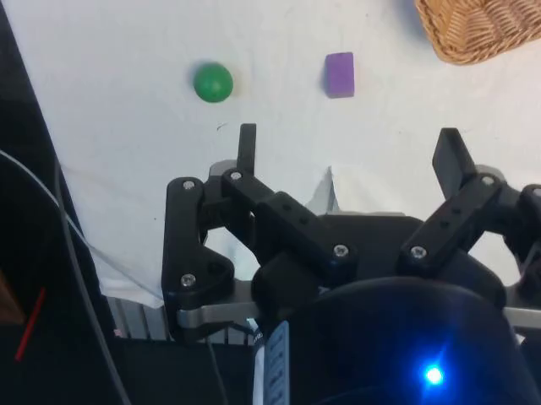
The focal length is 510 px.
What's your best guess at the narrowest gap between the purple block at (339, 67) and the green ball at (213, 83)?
roughly 10 cm
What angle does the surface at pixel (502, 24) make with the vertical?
roughly 46°
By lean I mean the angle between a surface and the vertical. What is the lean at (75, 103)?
roughly 90°
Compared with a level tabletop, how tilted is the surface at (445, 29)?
roughly 46°
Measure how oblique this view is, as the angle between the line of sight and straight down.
roughly 47°
